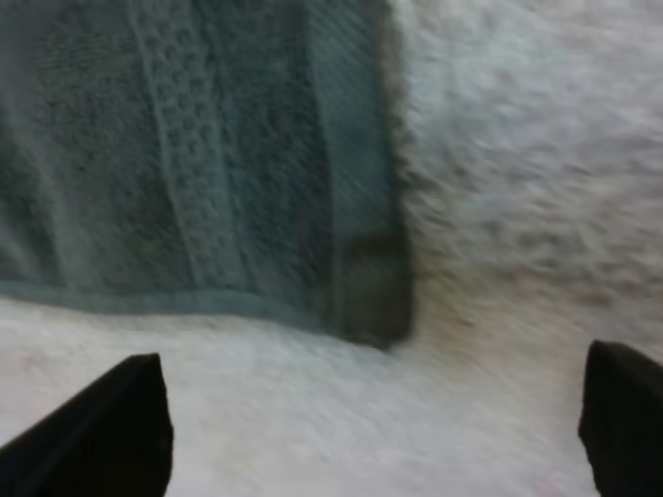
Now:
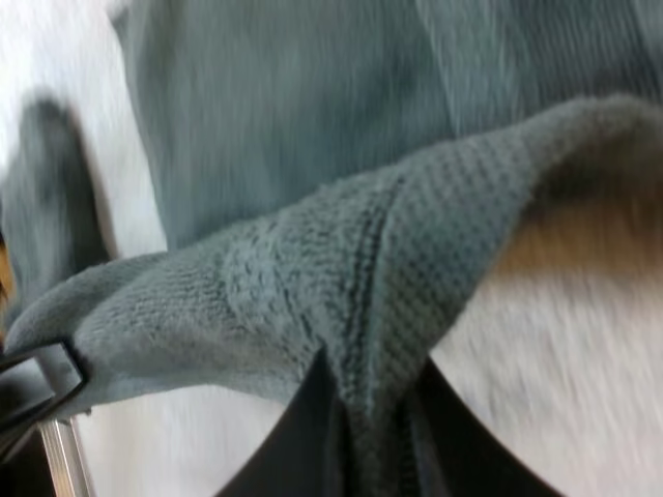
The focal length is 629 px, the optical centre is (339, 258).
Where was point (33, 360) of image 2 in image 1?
out of view
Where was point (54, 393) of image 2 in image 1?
out of view
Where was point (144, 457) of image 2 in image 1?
out of view
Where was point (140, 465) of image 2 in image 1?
out of view
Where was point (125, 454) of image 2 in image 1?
out of view
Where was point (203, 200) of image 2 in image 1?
out of view
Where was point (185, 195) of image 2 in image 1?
out of view
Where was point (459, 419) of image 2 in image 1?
on the gripper
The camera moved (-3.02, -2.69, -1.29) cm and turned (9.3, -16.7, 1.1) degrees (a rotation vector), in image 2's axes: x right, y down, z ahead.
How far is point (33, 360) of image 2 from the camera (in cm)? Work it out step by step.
Same point in image 1: out of view, so can't triangulate
Depth by eye: about 27.1 cm
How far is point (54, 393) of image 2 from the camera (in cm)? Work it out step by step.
Same point in image 1: out of view, so can't triangulate
Depth by eye: about 27.0 cm
